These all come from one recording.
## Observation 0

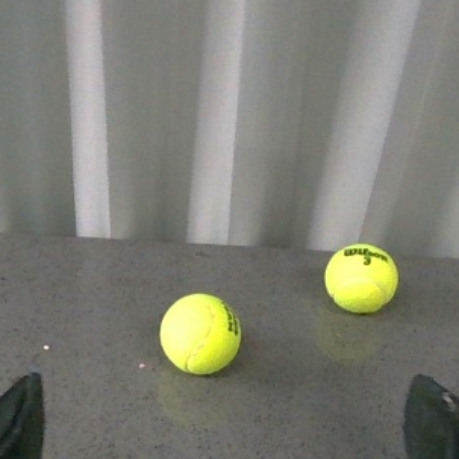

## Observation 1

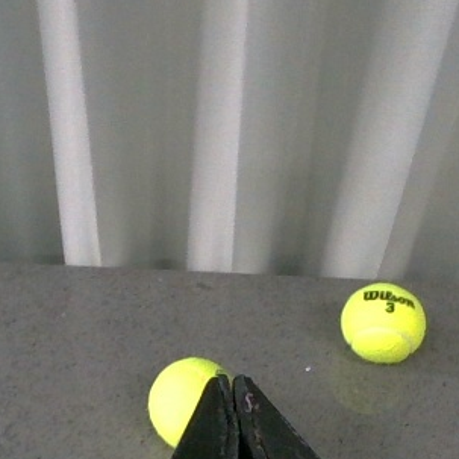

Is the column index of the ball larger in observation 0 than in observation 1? no
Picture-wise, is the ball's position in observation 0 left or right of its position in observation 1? left
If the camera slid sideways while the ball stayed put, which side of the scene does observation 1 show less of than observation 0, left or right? right
